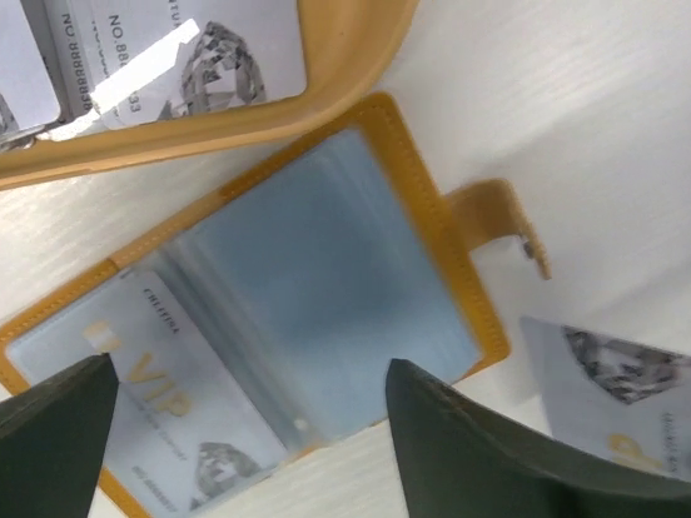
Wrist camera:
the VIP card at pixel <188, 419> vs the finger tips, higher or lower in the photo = lower
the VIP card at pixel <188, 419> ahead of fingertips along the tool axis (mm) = 9
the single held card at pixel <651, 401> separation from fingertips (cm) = 9
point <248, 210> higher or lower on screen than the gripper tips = higher
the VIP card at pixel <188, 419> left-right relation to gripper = left
